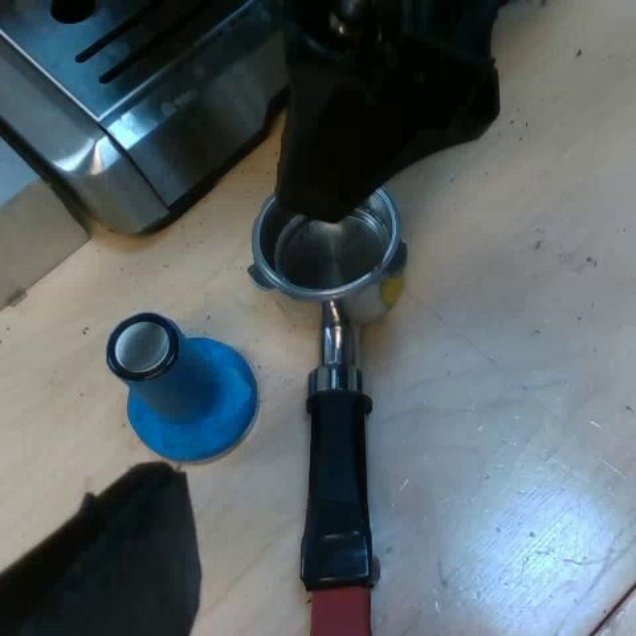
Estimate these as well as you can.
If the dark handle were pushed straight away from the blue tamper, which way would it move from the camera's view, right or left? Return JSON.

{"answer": "right"}

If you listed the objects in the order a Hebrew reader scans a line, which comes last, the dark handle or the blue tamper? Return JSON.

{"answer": "the blue tamper"}

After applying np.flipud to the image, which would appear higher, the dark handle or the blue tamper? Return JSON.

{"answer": "the dark handle"}

